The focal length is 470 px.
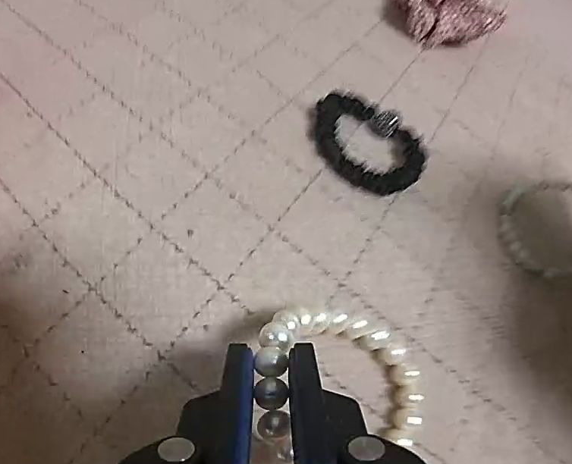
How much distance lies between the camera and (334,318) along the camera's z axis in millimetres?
163

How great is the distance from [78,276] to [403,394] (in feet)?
0.40

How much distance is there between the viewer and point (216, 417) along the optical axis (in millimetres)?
88

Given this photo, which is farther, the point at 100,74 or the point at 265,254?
the point at 100,74

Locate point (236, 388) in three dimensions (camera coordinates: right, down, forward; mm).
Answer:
(-11, 34, 98)

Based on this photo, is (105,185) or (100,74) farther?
(100,74)

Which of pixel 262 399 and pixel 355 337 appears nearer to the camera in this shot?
pixel 262 399

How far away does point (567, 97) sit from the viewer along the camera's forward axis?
0.30 meters

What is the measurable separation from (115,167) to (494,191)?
0.18 m

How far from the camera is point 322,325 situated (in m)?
0.16

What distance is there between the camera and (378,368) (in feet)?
0.53

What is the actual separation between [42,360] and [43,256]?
0.128 feet

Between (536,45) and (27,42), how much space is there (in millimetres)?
380

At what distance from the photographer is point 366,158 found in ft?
0.71

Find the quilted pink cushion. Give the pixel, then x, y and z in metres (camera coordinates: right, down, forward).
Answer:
(140, 95), at (-0.067, -0.063, 0.203)

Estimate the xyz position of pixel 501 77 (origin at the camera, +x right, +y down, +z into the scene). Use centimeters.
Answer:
(15.2, -10.9, 29.1)

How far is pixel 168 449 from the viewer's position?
0.08 meters

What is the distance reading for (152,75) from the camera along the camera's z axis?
0.695 ft
